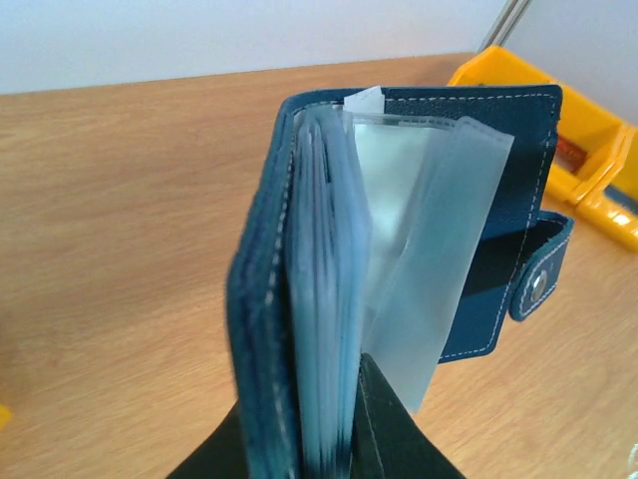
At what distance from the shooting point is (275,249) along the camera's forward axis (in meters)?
0.061

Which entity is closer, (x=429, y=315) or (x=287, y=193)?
(x=287, y=193)

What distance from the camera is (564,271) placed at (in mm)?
480

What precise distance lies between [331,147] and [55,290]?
1.102 feet

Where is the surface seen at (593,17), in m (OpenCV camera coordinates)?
(0.458, -0.361, 0.639)

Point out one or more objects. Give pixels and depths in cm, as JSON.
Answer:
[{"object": "dark navy card holder", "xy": [501, 191], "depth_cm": 12.6}]

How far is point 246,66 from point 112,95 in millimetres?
187

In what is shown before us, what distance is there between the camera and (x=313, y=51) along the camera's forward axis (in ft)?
1.949

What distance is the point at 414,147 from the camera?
0.108m

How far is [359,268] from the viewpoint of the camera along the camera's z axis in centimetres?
6.3

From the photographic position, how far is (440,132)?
109mm

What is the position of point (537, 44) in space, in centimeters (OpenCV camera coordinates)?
(41.3, -35.8, 71.9)

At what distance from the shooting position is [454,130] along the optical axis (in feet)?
0.359

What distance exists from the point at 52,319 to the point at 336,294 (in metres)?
0.334

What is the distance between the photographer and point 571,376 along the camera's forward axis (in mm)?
395

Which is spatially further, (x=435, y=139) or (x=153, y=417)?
(x=153, y=417)

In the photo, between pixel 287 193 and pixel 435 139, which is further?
pixel 435 139

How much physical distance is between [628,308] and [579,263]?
0.072m
